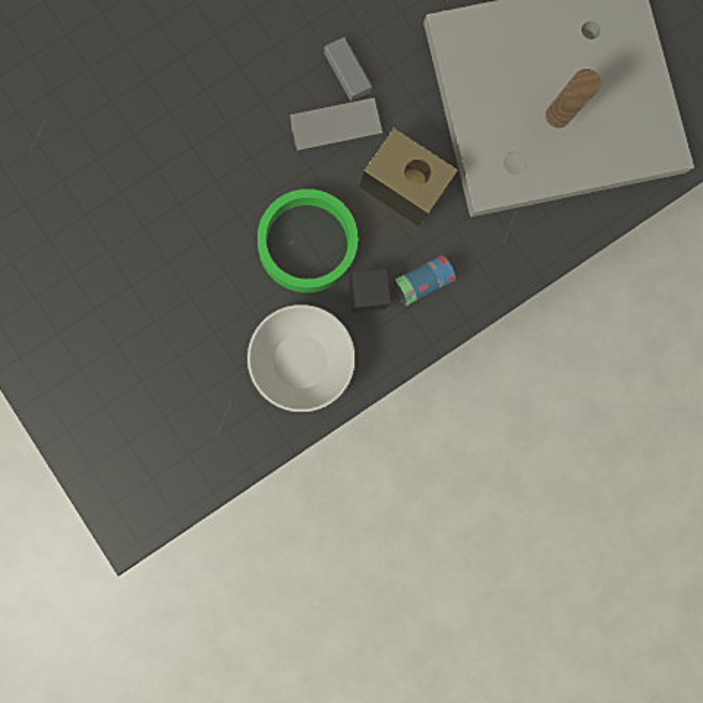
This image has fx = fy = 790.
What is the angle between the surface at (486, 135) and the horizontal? 0°
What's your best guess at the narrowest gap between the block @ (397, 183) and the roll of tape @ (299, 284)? 1 inch
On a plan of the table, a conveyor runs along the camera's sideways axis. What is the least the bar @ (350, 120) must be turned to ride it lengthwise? 12°
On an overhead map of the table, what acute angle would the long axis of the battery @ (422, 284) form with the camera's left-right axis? 28°
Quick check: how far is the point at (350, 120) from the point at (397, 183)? 3 inches
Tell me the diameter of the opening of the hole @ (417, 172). 1 inch
